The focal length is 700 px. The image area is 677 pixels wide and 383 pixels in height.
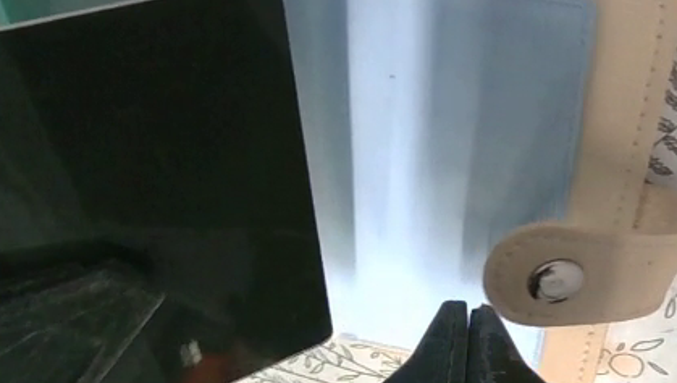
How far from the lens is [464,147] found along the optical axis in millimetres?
143

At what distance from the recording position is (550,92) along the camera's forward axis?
0.129 metres

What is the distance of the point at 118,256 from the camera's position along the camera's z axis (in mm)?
126

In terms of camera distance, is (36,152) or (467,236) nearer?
(36,152)

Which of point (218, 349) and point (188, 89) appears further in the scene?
point (218, 349)

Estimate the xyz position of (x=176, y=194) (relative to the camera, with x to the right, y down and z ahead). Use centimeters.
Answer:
(-2.6, 0.1, 12.5)

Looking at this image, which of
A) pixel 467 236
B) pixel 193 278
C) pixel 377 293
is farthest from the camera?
pixel 377 293

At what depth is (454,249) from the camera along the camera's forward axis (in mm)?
159

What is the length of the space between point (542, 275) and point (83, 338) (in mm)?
79

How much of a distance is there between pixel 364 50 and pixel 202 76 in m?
0.036

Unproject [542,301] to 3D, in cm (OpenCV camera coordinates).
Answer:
(3.8, 2.1, 12.7)

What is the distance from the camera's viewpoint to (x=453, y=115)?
5.53 inches

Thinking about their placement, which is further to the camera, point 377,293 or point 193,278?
point 377,293

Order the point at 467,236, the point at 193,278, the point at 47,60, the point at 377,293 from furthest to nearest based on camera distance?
the point at 377,293
the point at 467,236
the point at 193,278
the point at 47,60

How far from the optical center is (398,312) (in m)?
0.179

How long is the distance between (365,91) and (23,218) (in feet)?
0.214

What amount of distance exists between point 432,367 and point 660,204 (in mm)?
61

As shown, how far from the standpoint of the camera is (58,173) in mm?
115

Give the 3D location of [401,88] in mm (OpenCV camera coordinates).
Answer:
(13, -21, 142)

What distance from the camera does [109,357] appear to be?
12.6 centimetres

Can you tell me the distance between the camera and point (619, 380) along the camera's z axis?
16.1 cm

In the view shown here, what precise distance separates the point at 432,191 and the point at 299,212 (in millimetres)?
31
